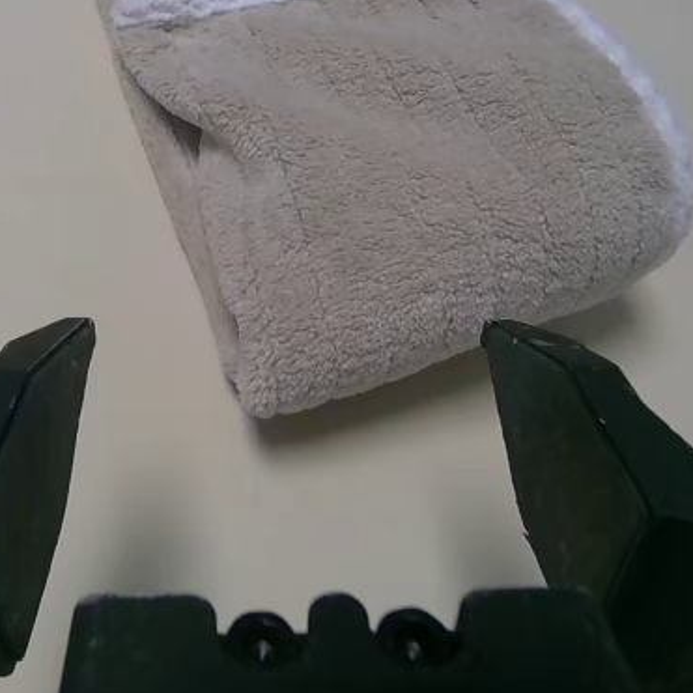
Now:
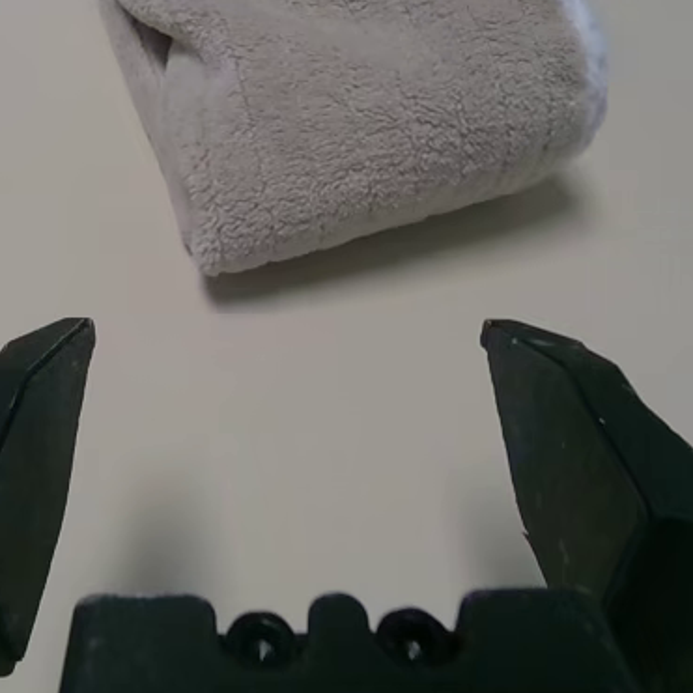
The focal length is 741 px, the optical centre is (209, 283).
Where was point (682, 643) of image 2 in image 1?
on the gripper
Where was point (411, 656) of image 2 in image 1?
on the gripper
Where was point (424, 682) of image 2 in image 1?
on the gripper
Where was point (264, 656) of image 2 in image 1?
on the gripper
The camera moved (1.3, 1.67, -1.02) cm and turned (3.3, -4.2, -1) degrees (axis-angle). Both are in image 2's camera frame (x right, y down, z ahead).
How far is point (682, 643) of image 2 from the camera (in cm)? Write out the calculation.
In image 1: it moves with the camera, so can't triangulate
Estimated depth ≈ 7.4 cm
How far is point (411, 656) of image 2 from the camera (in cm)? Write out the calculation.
In image 1: it moves with the camera, so can't triangulate
Estimated depth ≈ 6.3 cm
